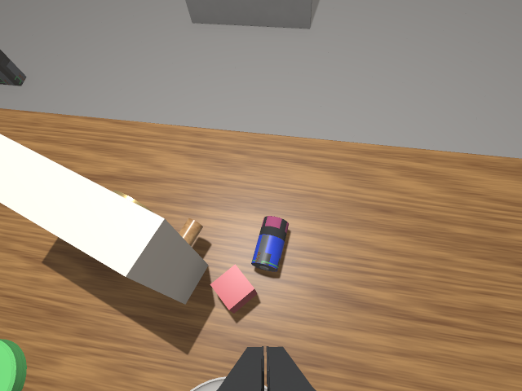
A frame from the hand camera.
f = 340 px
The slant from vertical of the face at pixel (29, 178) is 90°.
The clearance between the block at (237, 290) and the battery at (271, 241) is 16 mm.
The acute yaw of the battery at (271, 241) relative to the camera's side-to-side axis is 75°.
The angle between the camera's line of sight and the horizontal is 65°.
